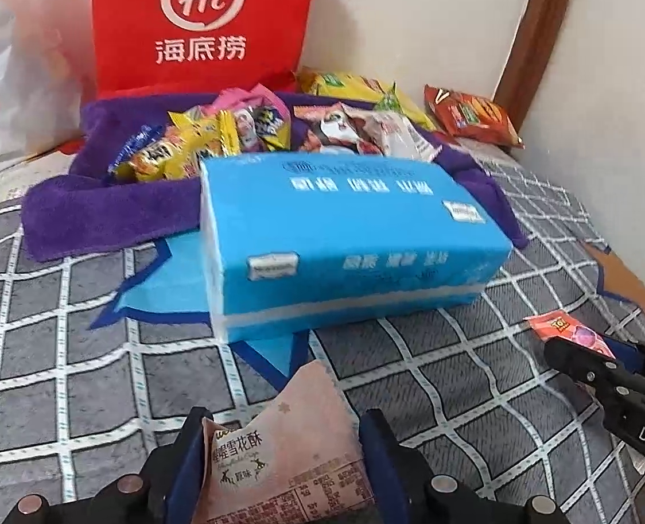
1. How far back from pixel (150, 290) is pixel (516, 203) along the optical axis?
~18.3 cm
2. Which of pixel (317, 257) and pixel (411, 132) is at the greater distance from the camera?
Pixel (411, 132)
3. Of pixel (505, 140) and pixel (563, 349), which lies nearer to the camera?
Pixel (563, 349)
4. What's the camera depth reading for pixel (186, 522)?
~6.5 cm
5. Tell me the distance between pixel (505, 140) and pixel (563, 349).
~52.1 cm
